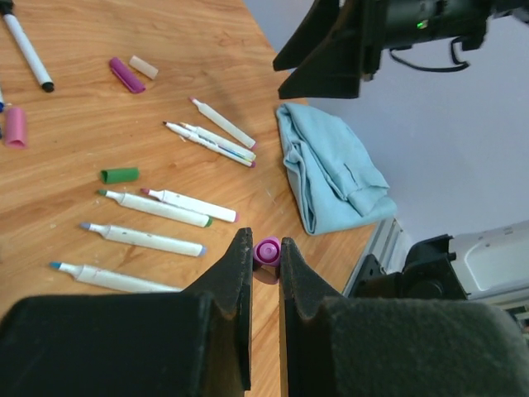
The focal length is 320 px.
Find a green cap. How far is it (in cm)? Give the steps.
Location: (118, 175)
Edge pixels: (102, 176), (139, 174)
Apparent size = √((139 - 102)² + (176 - 174)²) = 37 px
Real size ≈ 3.1 cm
Depth = focal length × real size / apparent size = 320 × 3.1 / 37 = 26.8 cm
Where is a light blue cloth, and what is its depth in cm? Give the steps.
Location: (339, 188)
Edge pixels: (314, 108), (353, 227)
Apparent size = √((353 - 314)² + (227 - 108)²) = 125 px
Real size ≈ 23.0 cm
Depth = focal length × real size / apparent size = 320 × 23.0 / 125 = 58.9 cm
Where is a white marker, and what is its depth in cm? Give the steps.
Location: (116, 233)
Edge pixels: (81, 226), (205, 253)
Apparent size = √((205 - 81)² + (253 - 226)²) = 127 px
Real size ≈ 11.1 cm
Depth = focal length × real size / apparent size = 320 × 11.1 / 127 = 28.0 cm
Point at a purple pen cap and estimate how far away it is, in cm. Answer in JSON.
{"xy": [118, 68], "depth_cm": 33.5}
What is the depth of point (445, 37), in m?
0.303
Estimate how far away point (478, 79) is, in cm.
57.6
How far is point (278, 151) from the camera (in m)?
0.508
